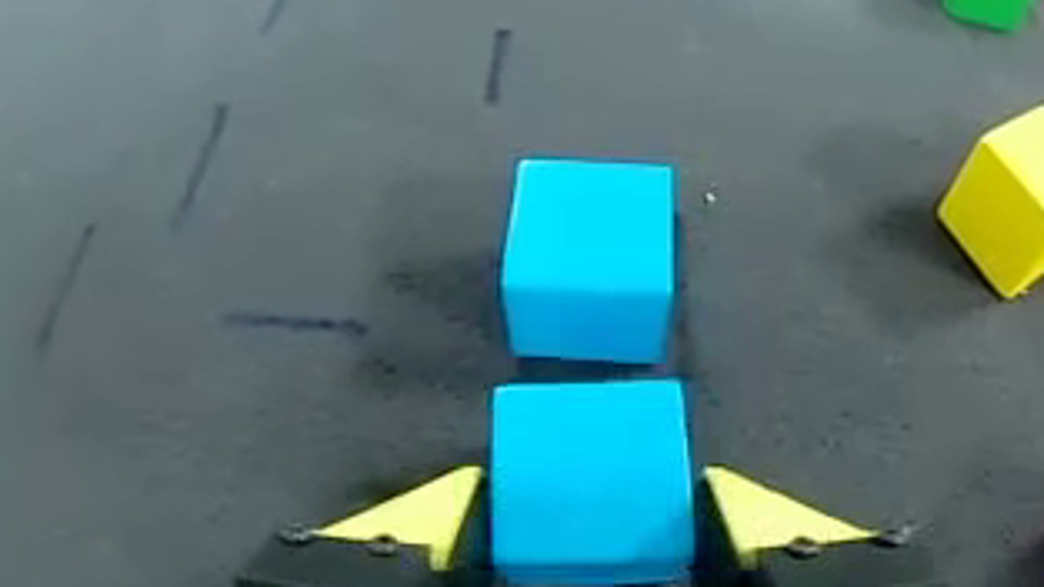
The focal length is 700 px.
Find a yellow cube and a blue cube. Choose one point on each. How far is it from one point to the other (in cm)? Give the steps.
Yellow cube: at (1038, 188), depth ≈ 13.5 cm
Blue cube: at (595, 471), depth ≈ 10.2 cm
Gap across the image ≈ 10.9 cm
Depth gap = 13.5 − 10.2 = 3.3 cm
Straight-line distance = √(gap across the image² + depth gap²) = √(10.9² + 3.3²) = 11.4 cm
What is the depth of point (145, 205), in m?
0.171
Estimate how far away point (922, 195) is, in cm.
17.3
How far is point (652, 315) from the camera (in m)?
0.128
